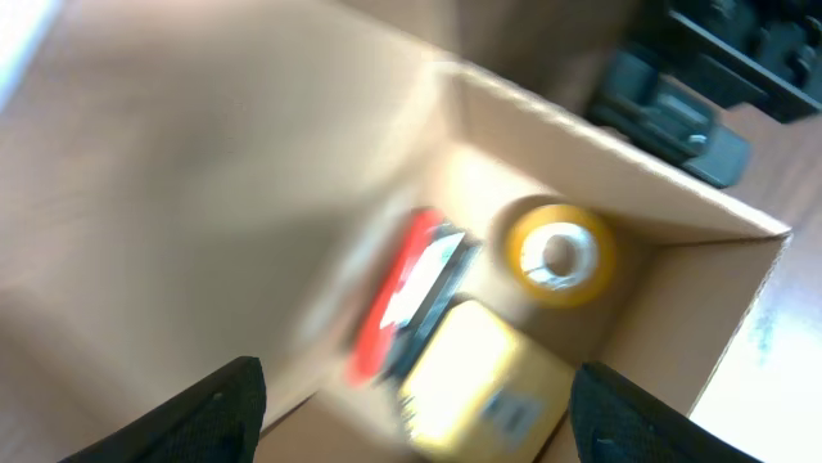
Along the tool axis, the roll at pixel (559, 254) sits beyond the tool tip by 0.143m.
The left/right gap between the gripper fingers and the roll at pixel (559, 254) measures 0.085m to the right.
